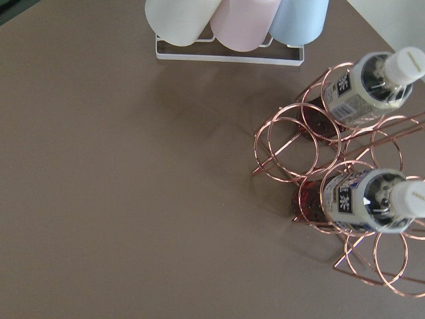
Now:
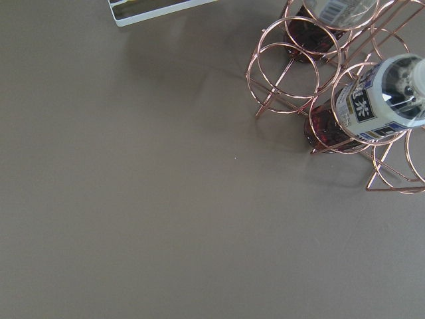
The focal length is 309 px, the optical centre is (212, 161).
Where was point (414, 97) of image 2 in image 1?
[388, 209]
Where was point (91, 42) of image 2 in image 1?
[129, 64]
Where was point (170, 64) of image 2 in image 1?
[192, 104]
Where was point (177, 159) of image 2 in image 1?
[172, 190]
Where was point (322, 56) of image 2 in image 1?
[326, 139]
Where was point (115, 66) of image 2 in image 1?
[144, 92]
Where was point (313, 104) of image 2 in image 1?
[305, 179]
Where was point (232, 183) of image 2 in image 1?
[214, 227]
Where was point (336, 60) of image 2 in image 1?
[337, 146]
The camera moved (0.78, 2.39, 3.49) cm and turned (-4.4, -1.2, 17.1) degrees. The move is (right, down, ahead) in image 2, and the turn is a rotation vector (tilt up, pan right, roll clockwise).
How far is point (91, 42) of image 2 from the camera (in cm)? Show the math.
Same point in image 1: (129, 64)
Lens distortion: small
With the camera's turn undone = (129, 64) rotated by (4.4, 1.2, -17.1) degrees = (105, 67)
Shift in y = 67 - 42 = 25 px
Pixels from centre = 67 - 161 = -94 px
Depth = (focal length * move down - pixels from centre * move ahead) / shift = (309 * 2.39 - (-94) * 3.49) / 25 = (738.51 - (-328.06)) / 25 = 1066.57 / 25 = 42.7 cm
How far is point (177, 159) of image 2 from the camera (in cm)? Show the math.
Same point in image 1: (172, 190)
Lens distortion: small
With the camera's turn undone = (172, 190) rotated by (4.4, 1.2, -17.1) degrees = (185, 176)
Shift in y = 176 - 159 = 17 px
Pixels from centre = 176 - 161 = 15 px
Depth = (focal length * move down - pixels from centre * move ahead) / shift = (309 * 2.39 - 15 * 3.49) / 17 = (738.51 - 52.35) / 17 = 686.16 / 17 = 40.4 cm
